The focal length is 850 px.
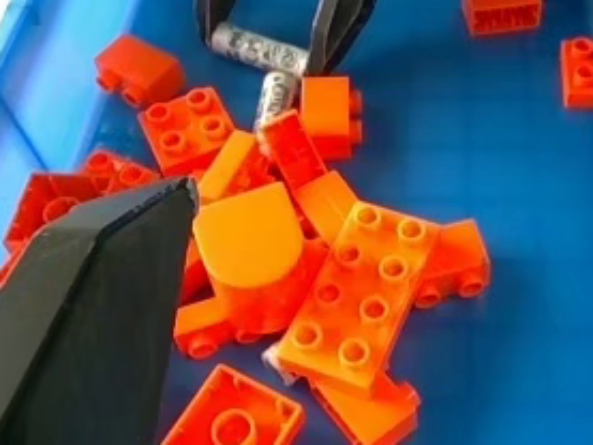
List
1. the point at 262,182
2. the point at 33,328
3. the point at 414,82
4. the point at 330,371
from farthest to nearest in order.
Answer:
1. the point at 414,82
2. the point at 262,182
3. the point at 330,371
4. the point at 33,328

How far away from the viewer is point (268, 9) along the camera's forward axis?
14.21 inches

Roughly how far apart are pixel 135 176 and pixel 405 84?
0.351 ft

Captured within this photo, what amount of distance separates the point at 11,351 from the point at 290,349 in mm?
176

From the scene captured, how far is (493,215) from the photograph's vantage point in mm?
288

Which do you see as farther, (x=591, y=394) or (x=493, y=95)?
(x=493, y=95)

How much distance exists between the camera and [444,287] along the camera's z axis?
0.27 meters

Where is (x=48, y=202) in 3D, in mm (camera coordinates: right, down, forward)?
(-81, -7, 292)

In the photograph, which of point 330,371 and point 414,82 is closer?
point 330,371

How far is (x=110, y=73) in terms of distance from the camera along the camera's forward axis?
1.092 feet

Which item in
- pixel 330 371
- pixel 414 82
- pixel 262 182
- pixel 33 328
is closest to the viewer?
pixel 33 328

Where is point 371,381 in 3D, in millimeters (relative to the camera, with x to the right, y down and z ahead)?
(21, 43, 233)

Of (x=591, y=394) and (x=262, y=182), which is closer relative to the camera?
(x=591, y=394)

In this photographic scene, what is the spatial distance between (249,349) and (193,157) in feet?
0.23

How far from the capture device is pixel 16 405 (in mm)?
66

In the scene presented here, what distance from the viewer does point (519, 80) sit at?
12.66 inches

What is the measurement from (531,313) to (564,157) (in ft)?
0.22

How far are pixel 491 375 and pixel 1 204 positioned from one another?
161 mm

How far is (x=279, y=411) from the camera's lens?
0.817 feet

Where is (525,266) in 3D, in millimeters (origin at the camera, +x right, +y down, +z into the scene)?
(75, 15, 274)

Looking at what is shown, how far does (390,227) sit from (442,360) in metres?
0.04

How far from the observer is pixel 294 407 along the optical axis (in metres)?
0.24

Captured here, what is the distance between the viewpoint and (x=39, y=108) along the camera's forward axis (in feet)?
0.99
